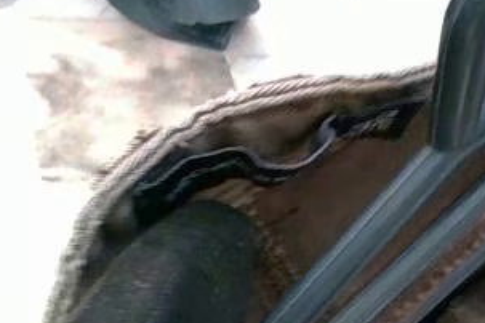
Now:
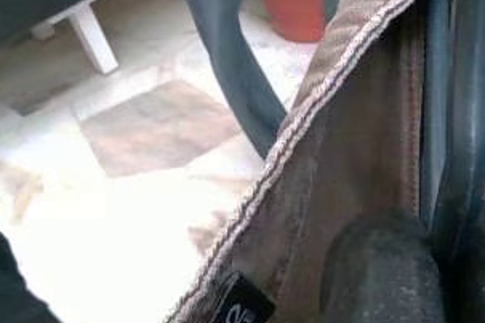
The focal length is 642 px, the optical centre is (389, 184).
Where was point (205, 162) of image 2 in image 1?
[35, 1]
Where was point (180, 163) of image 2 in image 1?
[3, 3]
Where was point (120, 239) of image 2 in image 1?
out of view
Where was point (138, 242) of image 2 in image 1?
out of view
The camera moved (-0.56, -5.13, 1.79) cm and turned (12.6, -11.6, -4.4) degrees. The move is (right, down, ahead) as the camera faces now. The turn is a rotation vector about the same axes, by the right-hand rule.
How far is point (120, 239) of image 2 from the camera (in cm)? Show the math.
Same point in image 1: out of view, so can't triangulate
Estimated depth ≈ 109.7 cm
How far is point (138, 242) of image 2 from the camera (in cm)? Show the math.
Same point in image 1: out of view, so can't triangulate
Estimated depth ≈ 109.1 cm
